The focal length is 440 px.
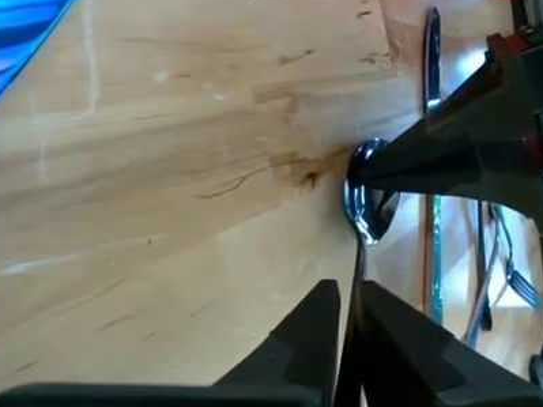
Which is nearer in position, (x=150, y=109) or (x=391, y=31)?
(x=150, y=109)

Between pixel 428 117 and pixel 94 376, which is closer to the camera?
pixel 94 376

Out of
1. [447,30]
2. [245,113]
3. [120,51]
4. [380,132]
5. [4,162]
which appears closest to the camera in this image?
[4,162]

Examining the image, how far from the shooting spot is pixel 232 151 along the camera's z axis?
0.492 feet

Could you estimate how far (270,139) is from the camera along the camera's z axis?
16.4 cm

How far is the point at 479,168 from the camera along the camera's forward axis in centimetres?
17.4

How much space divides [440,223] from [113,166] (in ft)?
0.701

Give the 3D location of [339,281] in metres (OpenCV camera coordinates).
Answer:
(0.030, 0.034, 0.192)

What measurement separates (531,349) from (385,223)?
1.107ft

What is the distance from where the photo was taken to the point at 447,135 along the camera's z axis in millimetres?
173

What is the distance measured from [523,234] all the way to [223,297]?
1.272ft

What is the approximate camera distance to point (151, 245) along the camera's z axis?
0.412ft

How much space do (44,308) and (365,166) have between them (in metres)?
0.141

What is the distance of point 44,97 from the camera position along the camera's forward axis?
0.352 feet

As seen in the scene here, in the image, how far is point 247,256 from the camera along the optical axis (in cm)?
15.2

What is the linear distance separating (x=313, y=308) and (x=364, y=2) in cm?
18.7

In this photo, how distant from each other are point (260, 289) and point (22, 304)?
3.01 inches

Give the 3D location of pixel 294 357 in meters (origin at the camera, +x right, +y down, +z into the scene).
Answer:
(0.003, 0.023, 0.064)

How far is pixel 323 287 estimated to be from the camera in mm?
95

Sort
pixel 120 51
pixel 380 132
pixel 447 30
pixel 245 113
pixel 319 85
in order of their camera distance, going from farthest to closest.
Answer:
pixel 447 30 → pixel 380 132 → pixel 319 85 → pixel 245 113 → pixel 120 51

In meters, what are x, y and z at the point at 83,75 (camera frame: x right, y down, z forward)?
(-0.047, -0.032, 0.115)

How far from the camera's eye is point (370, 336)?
75 millimetres

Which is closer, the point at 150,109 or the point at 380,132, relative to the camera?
the point at 150,109
